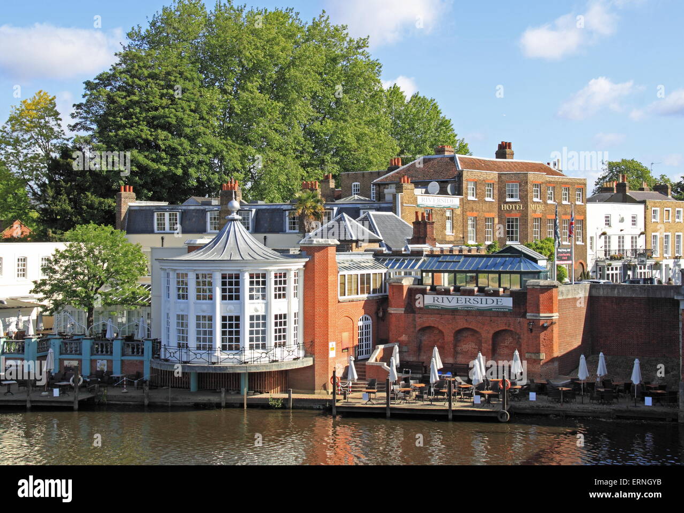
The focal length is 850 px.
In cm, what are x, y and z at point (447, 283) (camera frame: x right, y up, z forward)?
(586, -151, 4727)

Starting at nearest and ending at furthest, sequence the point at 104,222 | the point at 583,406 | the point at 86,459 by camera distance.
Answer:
1. the point at 86,459
2. the point at 583,406
3. the point at 104,222

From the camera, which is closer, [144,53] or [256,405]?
[256,405]

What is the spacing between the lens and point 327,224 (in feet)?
178

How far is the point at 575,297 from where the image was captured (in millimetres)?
45880

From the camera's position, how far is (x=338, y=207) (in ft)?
202

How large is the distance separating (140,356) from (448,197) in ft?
98.1

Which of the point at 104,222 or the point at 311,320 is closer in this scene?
the point at 311,320

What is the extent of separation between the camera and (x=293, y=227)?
209 feet

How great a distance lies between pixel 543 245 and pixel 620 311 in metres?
20.0

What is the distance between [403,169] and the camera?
7264cm

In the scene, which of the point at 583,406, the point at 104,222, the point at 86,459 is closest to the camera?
the point at 86,459

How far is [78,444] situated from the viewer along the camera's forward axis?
3581 centimetres

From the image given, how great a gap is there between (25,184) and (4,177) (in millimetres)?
1903

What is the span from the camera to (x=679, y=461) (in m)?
32.8

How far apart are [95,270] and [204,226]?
17490 mm

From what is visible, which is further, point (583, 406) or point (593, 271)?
point (593, 271)

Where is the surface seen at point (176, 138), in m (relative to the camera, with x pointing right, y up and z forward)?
(-14.38, 10.21, 73.46)

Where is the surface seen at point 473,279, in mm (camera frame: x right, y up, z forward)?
(7179, -1241, 46114)

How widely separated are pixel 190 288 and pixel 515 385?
16.7 m

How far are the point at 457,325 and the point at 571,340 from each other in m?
6.12

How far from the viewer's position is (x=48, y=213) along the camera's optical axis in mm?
71243

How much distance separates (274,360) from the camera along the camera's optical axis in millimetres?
42178
